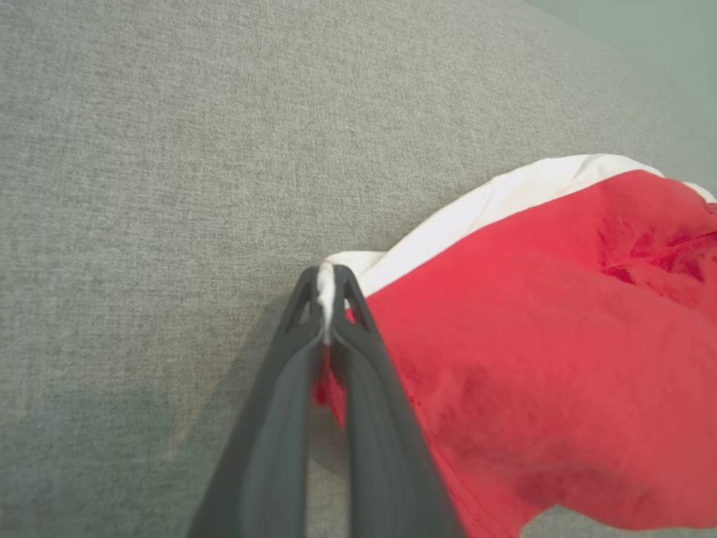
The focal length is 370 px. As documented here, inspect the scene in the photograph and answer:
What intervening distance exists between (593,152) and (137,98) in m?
0.270

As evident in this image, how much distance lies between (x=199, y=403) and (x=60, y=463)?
3.7 cm

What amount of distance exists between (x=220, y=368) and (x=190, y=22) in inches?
5.37

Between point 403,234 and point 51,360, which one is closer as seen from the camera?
point 51,360

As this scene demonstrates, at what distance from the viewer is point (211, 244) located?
115 millimetres

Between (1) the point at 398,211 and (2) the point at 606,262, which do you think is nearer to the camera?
(1) the point at 398,211

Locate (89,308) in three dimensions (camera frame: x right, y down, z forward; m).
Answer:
(-0.075, 0.011, 0.094)

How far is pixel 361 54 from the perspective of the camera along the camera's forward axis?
17.7 cm

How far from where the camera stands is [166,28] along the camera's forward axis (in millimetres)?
130

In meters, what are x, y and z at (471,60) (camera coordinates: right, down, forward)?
(0.068, -0.126, 0.224)

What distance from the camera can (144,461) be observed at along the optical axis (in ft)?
0.305

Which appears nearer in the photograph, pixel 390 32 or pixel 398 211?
pixel 398 211

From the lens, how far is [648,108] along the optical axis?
35.0 cm

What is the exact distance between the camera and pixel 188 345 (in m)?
0.104

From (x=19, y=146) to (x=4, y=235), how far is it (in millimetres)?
29

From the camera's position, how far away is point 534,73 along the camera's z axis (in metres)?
0.258

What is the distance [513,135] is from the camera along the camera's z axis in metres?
0.215
